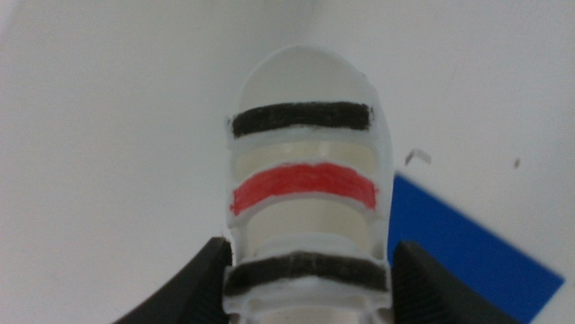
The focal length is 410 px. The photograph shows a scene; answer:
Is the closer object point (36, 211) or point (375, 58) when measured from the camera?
point (375, 58)

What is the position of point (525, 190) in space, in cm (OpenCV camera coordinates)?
(12.4, 1.5, 21.3)

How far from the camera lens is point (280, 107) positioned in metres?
0.116

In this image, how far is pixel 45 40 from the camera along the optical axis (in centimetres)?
28.5

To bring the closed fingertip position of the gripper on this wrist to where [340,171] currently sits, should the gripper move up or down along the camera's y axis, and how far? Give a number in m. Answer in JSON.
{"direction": "up", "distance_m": 0.029}

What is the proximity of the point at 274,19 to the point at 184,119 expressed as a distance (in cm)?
8.4

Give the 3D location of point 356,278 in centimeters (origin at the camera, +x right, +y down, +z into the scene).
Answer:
(1.7, 2.9, 9.9)

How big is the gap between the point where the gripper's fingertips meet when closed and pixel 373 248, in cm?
10.8

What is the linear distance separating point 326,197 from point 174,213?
0.178 metres

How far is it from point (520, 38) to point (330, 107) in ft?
0.499

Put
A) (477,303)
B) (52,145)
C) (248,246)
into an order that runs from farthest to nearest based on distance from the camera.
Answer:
(52,145) > (248,246) > (477,303)

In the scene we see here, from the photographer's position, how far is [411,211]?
0.749 ft

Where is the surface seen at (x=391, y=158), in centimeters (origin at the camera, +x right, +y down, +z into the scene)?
(5.8, -0.1, 22.8)

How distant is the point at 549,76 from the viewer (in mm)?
208

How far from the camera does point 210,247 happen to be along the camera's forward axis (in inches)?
4.23

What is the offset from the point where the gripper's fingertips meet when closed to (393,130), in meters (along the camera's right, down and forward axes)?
(0.054, -0.049, 0.111)

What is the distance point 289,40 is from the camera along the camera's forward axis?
9.66 inches

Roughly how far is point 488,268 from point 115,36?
10.50 inches

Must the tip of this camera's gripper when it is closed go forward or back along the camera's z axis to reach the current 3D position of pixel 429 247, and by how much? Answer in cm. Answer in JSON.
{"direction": "forward", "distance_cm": 10.8}

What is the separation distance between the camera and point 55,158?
0.941ft

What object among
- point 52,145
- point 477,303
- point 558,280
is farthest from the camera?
point 52,145

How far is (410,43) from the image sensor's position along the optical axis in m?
0.226

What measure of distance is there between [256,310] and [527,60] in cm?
19.3

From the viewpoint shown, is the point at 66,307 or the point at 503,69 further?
the point at 66,307

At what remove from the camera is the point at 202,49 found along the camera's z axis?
0.259 metres
